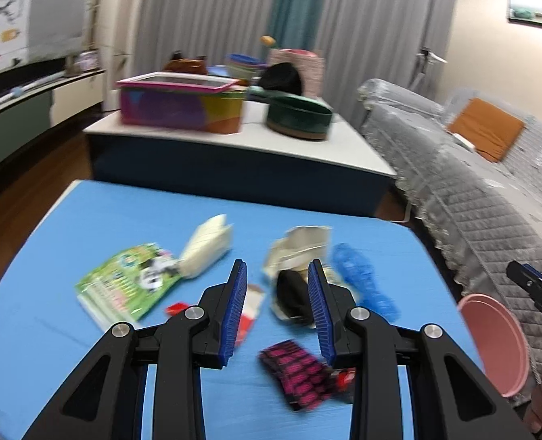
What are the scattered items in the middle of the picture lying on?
They are lying on a flat, light blue surface.
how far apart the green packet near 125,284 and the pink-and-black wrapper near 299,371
The segment joining the green packet near 125,284 and the pink-and-black wrapper near 299,371 has a length of 206 mm.
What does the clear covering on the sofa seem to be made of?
It seems to be made of transparent plastic.
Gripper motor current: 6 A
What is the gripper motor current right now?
The gripper motor current is 6 A.
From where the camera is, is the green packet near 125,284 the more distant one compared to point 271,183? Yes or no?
No
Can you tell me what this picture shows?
A black two-fingered gripper is held over a blue surface scattered with crumpled packets and other small items, with a white-topped counter, grey curtains and a covered sofa behind.
